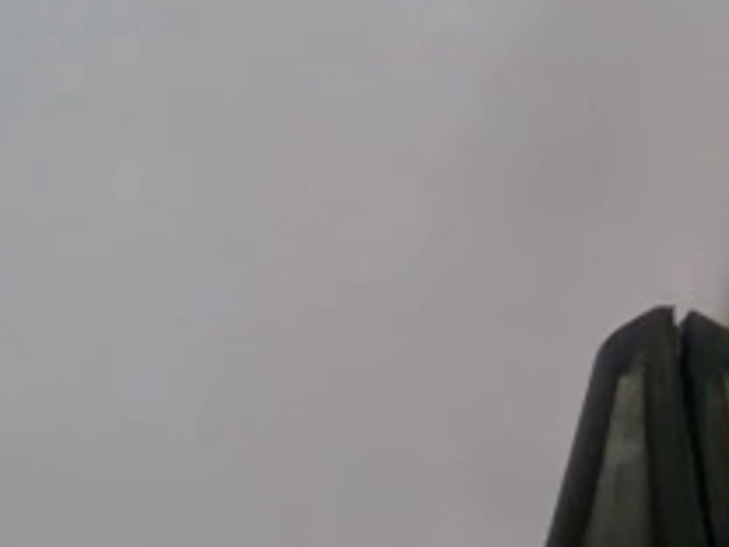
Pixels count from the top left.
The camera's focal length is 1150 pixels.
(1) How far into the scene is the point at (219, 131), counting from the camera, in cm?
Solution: Approximately 64.4 cm
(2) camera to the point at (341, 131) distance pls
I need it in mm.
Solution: Approximately 636 mm
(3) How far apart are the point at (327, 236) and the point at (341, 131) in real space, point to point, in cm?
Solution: Approximately 7.0 cm
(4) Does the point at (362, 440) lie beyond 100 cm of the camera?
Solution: No
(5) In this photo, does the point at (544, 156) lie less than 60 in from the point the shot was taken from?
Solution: Yes
